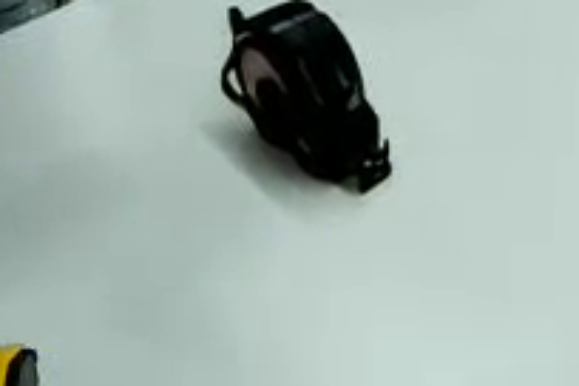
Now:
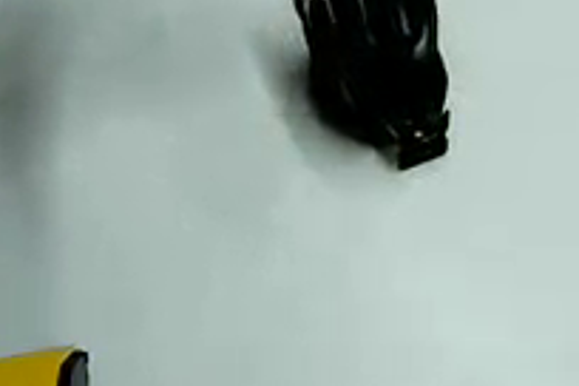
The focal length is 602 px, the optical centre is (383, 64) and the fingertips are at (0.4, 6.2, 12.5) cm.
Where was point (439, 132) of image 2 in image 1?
[383, 159]
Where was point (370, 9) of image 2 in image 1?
[313, 77]
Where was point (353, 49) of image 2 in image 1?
[305, 111]
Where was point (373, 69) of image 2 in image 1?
[324, 122]
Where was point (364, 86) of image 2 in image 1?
[319, 137]
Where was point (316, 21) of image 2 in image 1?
[265, 97]
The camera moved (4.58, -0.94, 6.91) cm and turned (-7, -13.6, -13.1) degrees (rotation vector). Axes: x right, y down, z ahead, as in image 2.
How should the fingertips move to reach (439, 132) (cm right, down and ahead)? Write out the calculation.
Match in image 1: (383, 159)
Lens distortion: small
Without the rotation = (383, 159) rotated by (7, 13.6, 13.1) degrees = (513, 100)
Disparity in x = 513 - 439 = 74 px
Pixels from centre = 513 - 383 = 130 px
Depth = (focal length * move right - pixels from centre * move ahead) / disparity = (602 * 4.58 - 130 * 6.91) / 74 = (2757.16 - 898.3) / 74 = 1858.86 / 74 = 25.1 cm
Right of the camera = (x - centre x) * depth / focal length = (439 - 383) * 25.1 / 602 = 2.3 cm
Down from the camera = (y - centre y) * depth / focal length = (132 - 64) * 25.1 / 602 = 2.8 cm
Offset = (right, down, depth) - fingertips = (2.3, 2.8, 25.1) - (0.4, 6.2, 12.5) = (1.9, -3.4, 12.6) cm
Between the fingers? no
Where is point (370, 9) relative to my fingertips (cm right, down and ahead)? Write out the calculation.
Match in image 1: (313, 77)
Lens distortion: small
Without the rotation = (313, 77) rotated by (7, 13.6, 13.1) degrees = (463, 4)
Disparity in x = 463 - 370 = 93 px
Pixels from centre = 463 - 383 = 80 px
Depth = (focal length * move right - pixels from centre * move ahead) / disparity = (602 * 4.58 - 80 * 6.91) / 93 = (2757.16 - 552.8) / 93 = 2204.36 / 93 = 23.7 cm
Right of the camera = (x - centre x) * depth / focal length = (370 - 383) * 23.7 / 602 = -0.5 cm
Down from the camera = (y - centre y) * depth / focal length = (9 - 64) * 23.7 / 602 = -2.2 cm
Offset = (right, down, depth) - fingertips = (-0.5, -2.2, 23.7) - (0.4, 6.2, 12.5) = (-0.9, -8.4, 11.2) cm
Between the fingers? no
